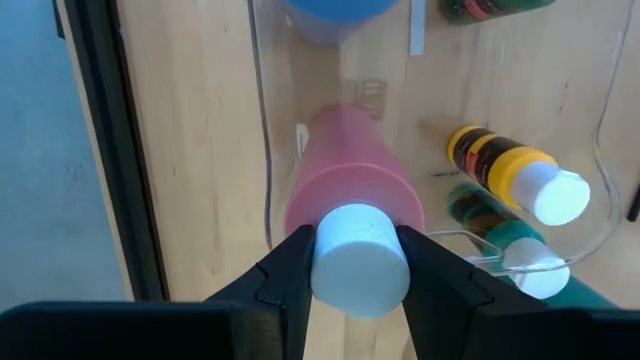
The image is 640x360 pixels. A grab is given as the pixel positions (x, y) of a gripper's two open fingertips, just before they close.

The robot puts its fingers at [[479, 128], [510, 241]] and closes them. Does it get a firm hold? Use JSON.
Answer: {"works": false, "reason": "blocked"}

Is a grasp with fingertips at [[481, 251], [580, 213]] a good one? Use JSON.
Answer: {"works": false, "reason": "misses"}

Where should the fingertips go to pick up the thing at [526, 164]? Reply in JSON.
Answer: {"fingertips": [[490, 215], [553, 134]]}

